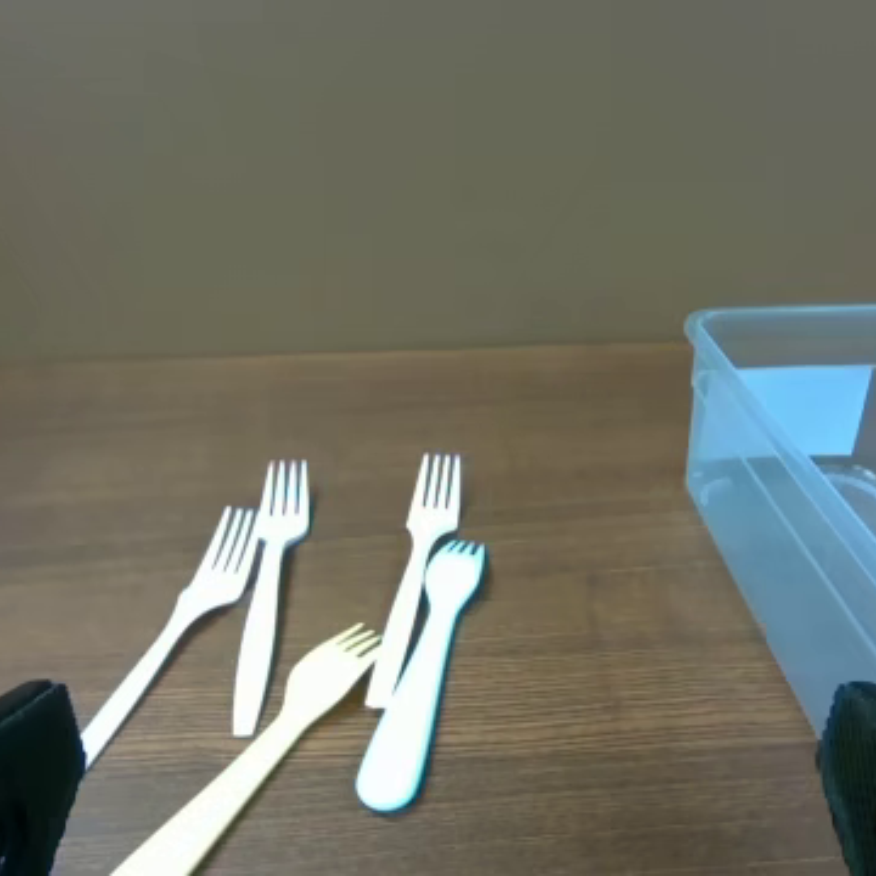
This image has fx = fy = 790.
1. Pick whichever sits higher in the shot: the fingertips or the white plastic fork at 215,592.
the white plastic fork at 215,592
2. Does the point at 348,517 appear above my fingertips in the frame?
yes
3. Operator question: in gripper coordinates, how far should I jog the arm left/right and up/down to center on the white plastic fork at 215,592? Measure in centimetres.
12 cm left; 16 cm down
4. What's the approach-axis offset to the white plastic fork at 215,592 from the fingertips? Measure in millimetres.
235 mm
